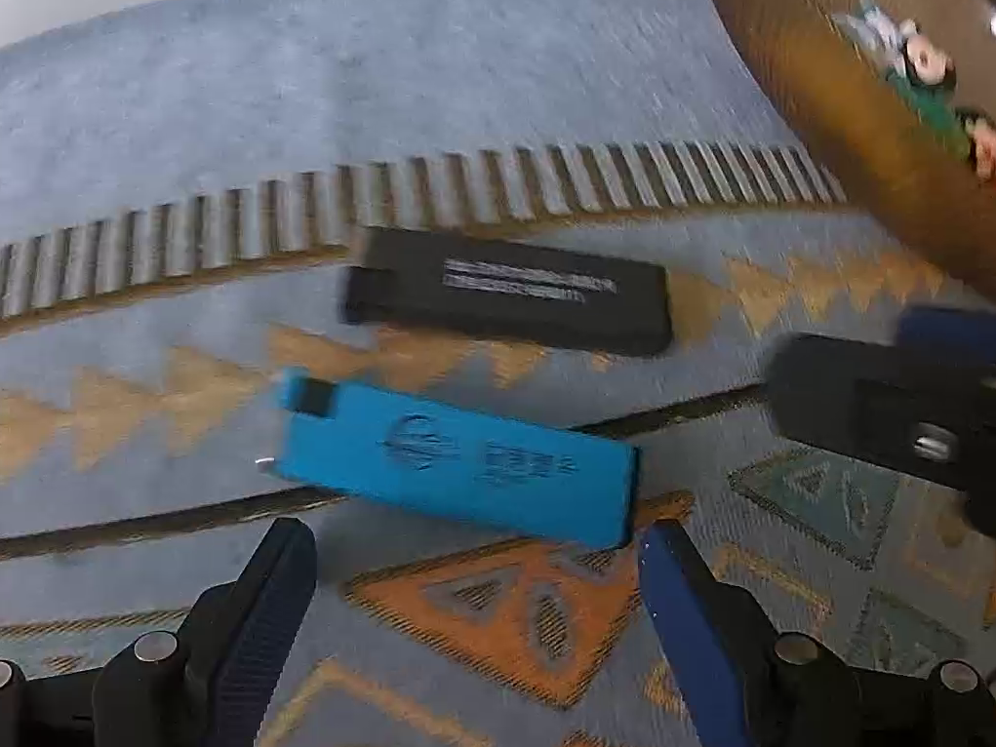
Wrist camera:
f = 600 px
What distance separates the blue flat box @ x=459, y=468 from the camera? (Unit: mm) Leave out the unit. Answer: 123
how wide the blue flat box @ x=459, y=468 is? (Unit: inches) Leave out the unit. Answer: 0.9
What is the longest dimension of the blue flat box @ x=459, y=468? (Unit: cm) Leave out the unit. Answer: 7.6
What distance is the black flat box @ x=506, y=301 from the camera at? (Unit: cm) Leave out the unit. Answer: 13.9
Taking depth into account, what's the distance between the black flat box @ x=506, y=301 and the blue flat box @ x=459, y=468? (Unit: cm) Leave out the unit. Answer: 4.1
